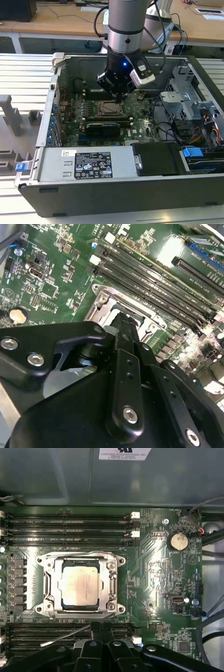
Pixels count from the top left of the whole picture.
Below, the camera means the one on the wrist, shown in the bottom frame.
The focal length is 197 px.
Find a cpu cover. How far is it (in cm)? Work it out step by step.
Position in the image: (110, 583)
Opposite edges: (44, 584), (117, 584)
Size in the image = 117 - 44 = 73 px
Real size ≈ 8.2 cm
Depth = focal length × real size / size in the image = 197 × 8.2 / 73 = 22.1 cm
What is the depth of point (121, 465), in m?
0.134
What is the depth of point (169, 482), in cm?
16.2
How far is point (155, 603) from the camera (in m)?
0.227
